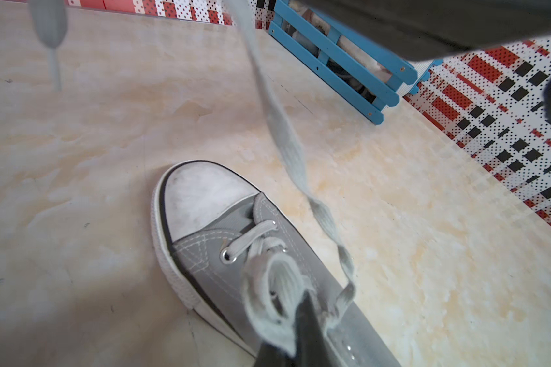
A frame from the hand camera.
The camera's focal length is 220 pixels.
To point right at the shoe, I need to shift 5.4 centimetres to the left and 1.0 centimetres up.
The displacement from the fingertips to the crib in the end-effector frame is 18.6 centimetres to the right, 7.4 centimetres up and 31.4 centimetres forward.
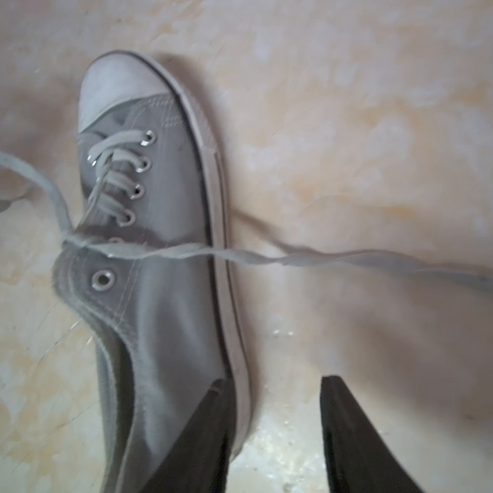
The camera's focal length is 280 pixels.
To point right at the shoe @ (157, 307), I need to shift 5.8 centimetres to the left and 0.0 centimetres up.
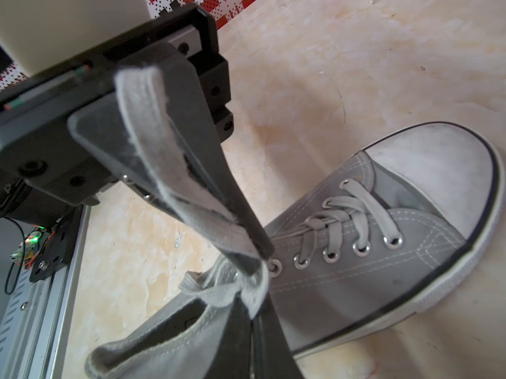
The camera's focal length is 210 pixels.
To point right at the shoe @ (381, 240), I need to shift 6.9 centimetres to the right and 1.4 centimetres up.
